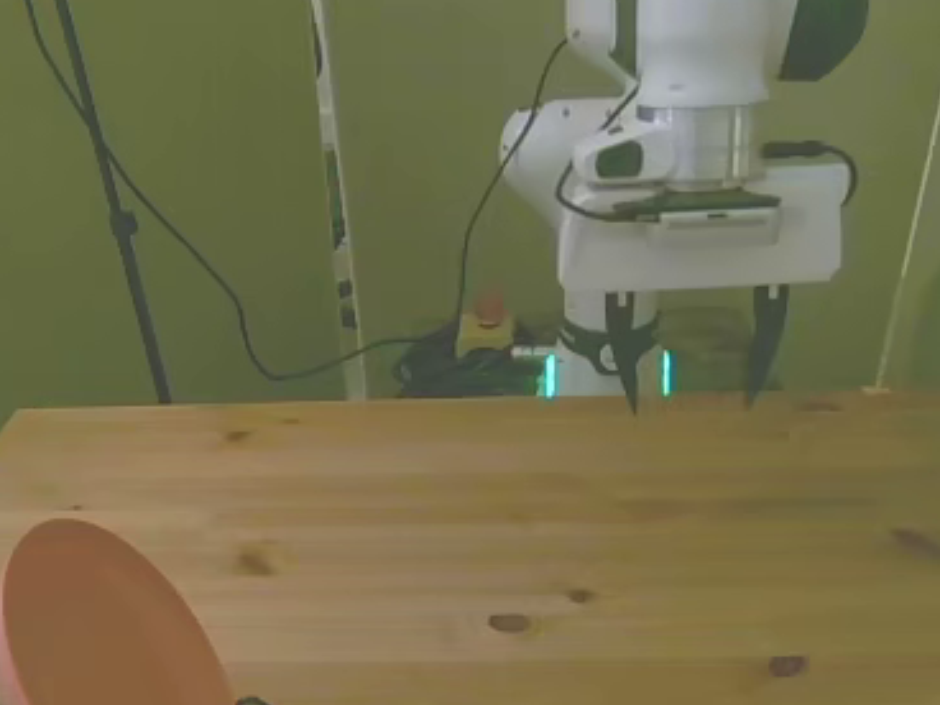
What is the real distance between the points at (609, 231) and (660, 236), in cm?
3.5
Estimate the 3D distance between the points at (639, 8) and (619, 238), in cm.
14.5
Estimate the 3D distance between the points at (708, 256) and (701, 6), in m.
0.16
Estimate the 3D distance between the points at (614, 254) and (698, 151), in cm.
9.0
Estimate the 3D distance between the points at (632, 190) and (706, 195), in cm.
4.9
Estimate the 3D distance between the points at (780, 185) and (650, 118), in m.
0.10
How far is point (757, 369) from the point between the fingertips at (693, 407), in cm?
5.6
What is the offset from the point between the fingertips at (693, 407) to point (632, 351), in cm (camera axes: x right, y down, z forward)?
-5.2, -4.0, -2.9
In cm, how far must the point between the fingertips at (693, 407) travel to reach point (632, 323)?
8.8
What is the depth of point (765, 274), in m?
0.70
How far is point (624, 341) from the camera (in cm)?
73.1
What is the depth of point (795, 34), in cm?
68.4
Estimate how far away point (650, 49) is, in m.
0.63
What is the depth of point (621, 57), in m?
0.69
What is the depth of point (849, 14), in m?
0.68
